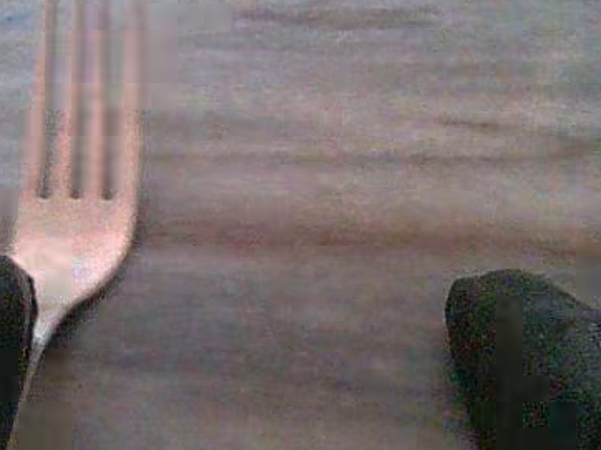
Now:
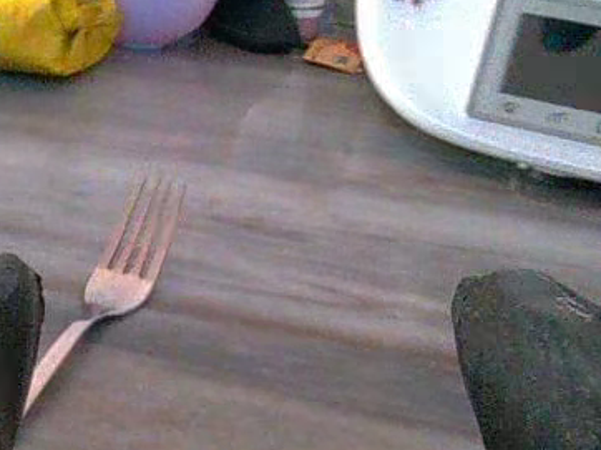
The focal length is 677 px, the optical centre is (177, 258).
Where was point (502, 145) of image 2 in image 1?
out of view
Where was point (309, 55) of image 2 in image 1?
out of view
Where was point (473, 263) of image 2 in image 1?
out of view
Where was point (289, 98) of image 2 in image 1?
out of view
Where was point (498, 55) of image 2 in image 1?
out of view
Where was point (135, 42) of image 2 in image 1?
out of view
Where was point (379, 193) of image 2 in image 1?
out of view
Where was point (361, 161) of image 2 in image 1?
out of view
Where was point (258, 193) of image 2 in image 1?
out of view
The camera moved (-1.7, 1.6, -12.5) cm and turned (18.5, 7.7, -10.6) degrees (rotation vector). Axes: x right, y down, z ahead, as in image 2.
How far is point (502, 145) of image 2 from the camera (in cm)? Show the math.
In image 1: out of view, so can't triangulate
Depth by eye ≈ 36.4 cm
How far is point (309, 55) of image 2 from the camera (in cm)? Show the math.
In image 1: out of view, so can't triangulate
Depth by eye ≈ 55.1 cm
